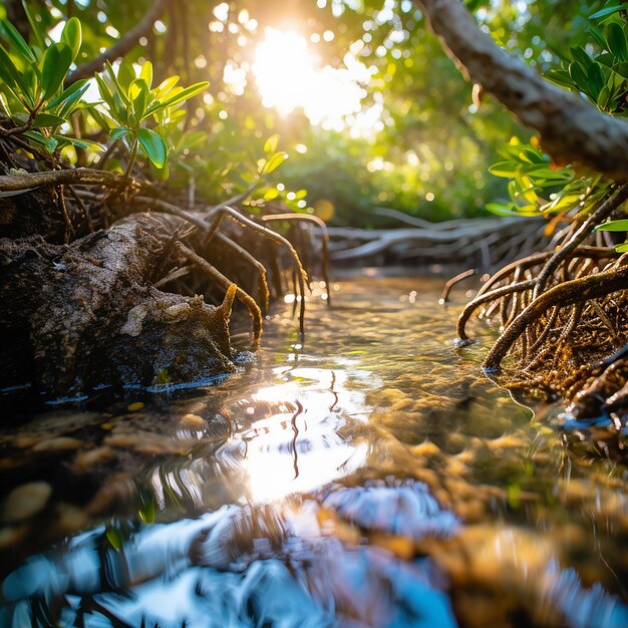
Need the closer of the small stone at [91, 458] and the sunlit leaf at [185, 94] to the camera. -> the small stone
I'd like the real length of the sunlit leaf at [185, 94], please. -> 9.0 centimetres
Does the green leaf at [54, 68] surpass 2.9 centimetres in width? -> yes
Along its longest axis, how long is the green leaf at [54, 68]? -> 8.5 centimetres
